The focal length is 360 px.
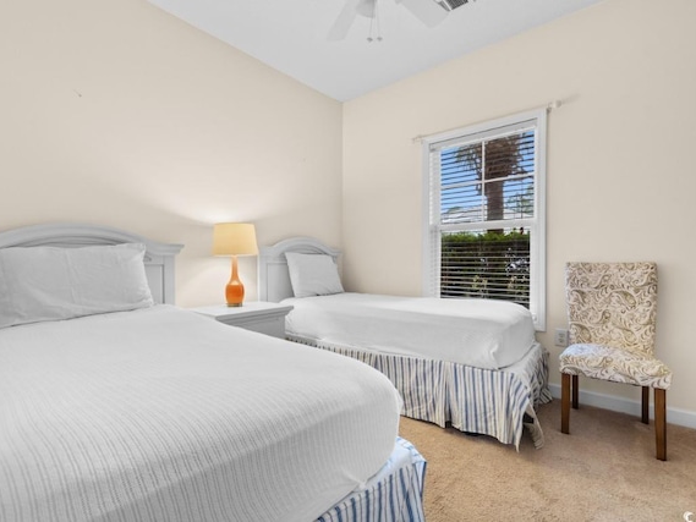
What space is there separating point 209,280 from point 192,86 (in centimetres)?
149

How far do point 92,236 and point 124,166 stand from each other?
1.75 ft

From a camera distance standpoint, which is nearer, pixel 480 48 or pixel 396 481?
pixel 396 481

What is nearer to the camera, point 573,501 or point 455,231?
point 573,501

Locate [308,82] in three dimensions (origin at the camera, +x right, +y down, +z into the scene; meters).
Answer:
(-0.39, -1.77, 3.55)

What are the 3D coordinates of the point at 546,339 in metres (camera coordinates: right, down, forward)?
(1.49, 0.59, 2.77)

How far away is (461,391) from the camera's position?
6.97 feet

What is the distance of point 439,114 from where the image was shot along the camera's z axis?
3.31 meters

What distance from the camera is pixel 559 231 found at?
2708 millimetres

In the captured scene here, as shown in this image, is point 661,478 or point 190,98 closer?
point 661,478

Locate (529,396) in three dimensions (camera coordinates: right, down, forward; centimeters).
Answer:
(97, 73, 197)

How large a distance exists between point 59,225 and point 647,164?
141 inches

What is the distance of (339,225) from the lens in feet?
13.2

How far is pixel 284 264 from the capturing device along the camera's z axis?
10.9ft

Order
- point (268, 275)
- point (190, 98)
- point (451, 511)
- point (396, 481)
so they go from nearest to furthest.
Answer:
point (396, 481)
point (451, 511)
point (190, 98)
point (268, 275)

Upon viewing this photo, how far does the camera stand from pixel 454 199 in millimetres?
3302

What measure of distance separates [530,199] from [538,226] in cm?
24

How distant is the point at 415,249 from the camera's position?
11.4ft

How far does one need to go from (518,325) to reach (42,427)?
2261mm

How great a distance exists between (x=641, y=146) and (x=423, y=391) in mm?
2124

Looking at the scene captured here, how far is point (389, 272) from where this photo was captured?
12.0 ft

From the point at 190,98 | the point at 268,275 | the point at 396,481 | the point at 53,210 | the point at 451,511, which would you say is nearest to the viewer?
the point at 396,481

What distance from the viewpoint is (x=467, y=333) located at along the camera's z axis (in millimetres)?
2126
